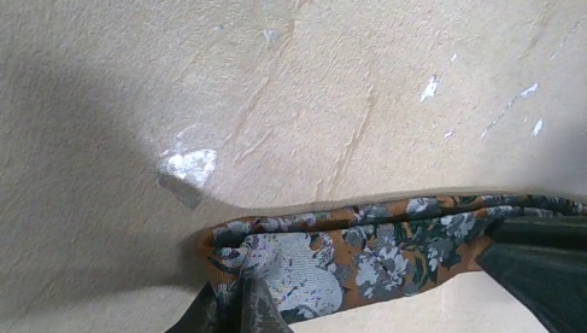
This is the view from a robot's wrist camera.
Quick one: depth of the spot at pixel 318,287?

From where the picture was taken, the spot at pixel 318,287 is about 0.169 m away.

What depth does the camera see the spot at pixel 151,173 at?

From where the picture was taken, the spot at pixel 151,173 is about 0.130 m away.

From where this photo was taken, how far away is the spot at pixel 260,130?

The z-distance from the camera to the spot at pixel 260,130 is 0.143 m.

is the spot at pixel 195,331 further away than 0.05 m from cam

Yep

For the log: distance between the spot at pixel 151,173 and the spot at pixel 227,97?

Measured point to point, the spot at pixel 151,173 and the spot at pixel 227,97 are 0.027 m apart.

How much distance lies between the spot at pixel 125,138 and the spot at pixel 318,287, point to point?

As the crow flies, the spot at pixel 125,138 to the spot at pixel 318,287 is 0.082 m.

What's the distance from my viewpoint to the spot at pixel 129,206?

From the lens, the spot at pixel 129,206 is about 0.131 m away.

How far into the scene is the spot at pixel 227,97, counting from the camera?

In this image, the depth of the spot at pixel 227,97 is roughly 0.133 m.

